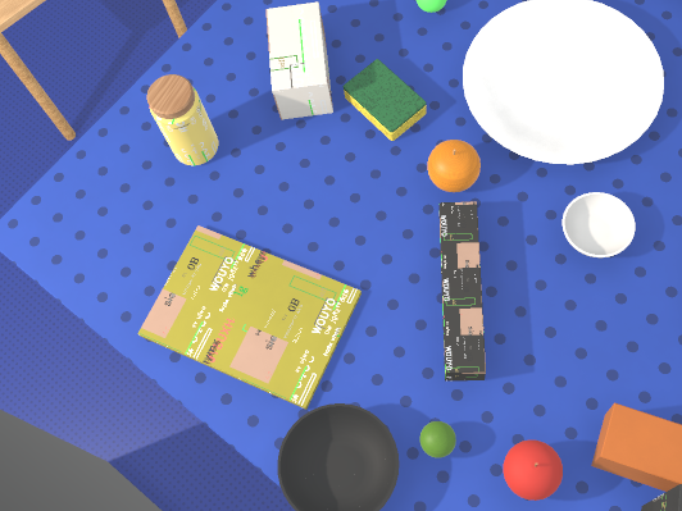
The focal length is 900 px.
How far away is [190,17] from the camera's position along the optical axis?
2370mm

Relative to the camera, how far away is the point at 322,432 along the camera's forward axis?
1017 millimetres

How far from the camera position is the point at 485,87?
1.163 m

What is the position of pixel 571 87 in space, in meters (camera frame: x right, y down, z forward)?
(0.299, -0.218, 1.160)

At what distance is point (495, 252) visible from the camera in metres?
1.089

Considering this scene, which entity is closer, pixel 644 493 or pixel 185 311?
pixel 644 493

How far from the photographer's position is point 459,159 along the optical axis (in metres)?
1.075

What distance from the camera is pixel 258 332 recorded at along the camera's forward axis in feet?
3.514

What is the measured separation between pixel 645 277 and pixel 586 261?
70 millimetres

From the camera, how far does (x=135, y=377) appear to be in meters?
2.010

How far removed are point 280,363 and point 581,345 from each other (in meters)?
0.350

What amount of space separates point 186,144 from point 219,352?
26.3cm

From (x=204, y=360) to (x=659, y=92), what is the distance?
25.72 inches

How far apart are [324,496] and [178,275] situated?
32.2 cm

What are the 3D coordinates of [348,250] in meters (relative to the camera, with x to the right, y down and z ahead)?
(0.009, -0.006, 1.109)

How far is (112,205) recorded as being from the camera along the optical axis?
1.166 m

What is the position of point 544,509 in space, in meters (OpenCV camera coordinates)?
(0.220, 0.274, 0.972)

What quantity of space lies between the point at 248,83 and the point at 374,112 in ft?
0.621

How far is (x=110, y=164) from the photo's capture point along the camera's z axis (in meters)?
1.190
